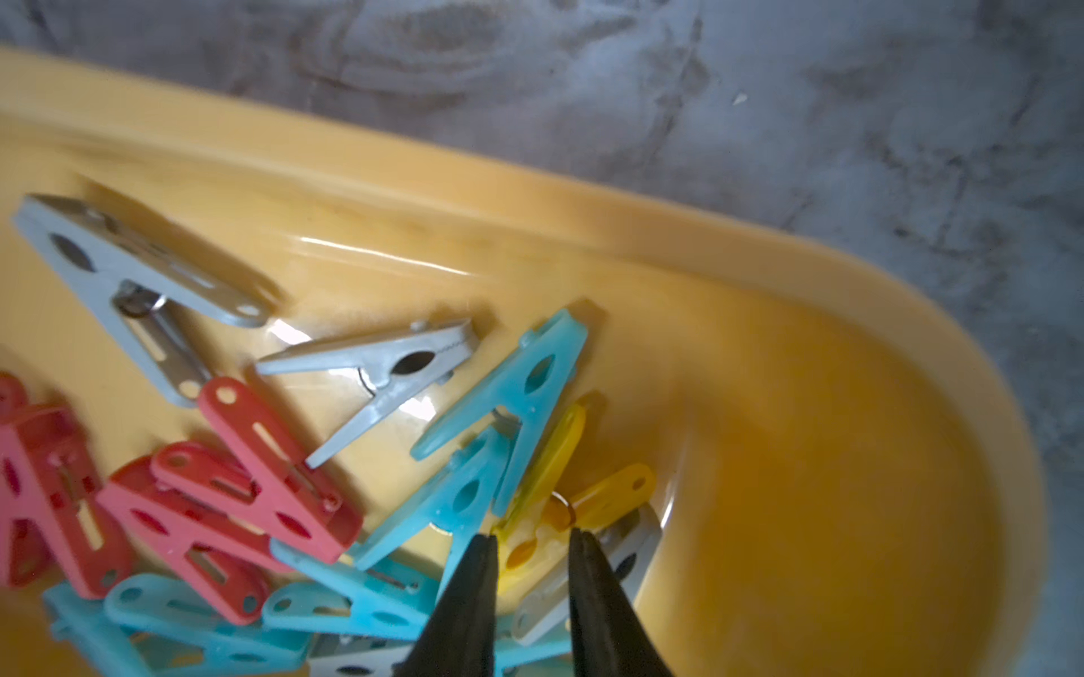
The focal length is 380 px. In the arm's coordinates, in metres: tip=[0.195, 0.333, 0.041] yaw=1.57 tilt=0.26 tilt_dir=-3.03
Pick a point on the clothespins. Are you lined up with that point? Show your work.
Clothespins: pixel (404, 369)
Where the gripper would land: (538, 520)
Offset right in the picture ~ -0.035 m
Offset up in the picture ~ 0.041 m
Picture right, in the arm's axes = (cos(yaw), sin(yaw)) = (cos(1.57), sin(1.57)) = (0.001, 1.000)
Picture up, in the arm's axes = (-sin(yaw), cos(yaw)) = (-1.000, 0.001)
Move = offset right * picture right + offset up * picture up = -0.035 * (0.001, 1.000) + 0.041 * (-1.000, 0.001) = (-0.041, -0.035) m
Goal = tip + move = (0.195, 0.333) + (-0.041, -0.035) = (0.154, 0.298) m
Length of the move = sqrt((-0.041)**2 + (-0.035)**2) = 0.054 m
Lined up (within 0.02 m)? 0.054 >= 0.02, so no
